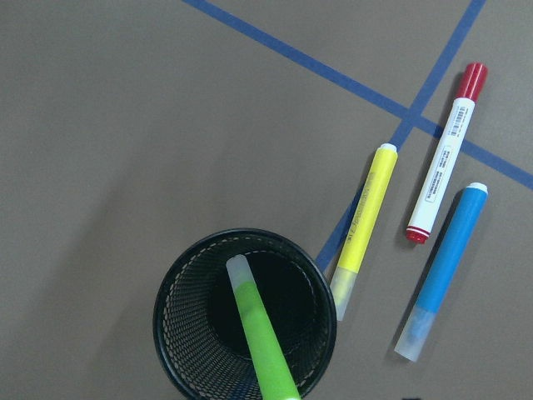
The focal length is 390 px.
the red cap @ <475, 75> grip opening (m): 0.015
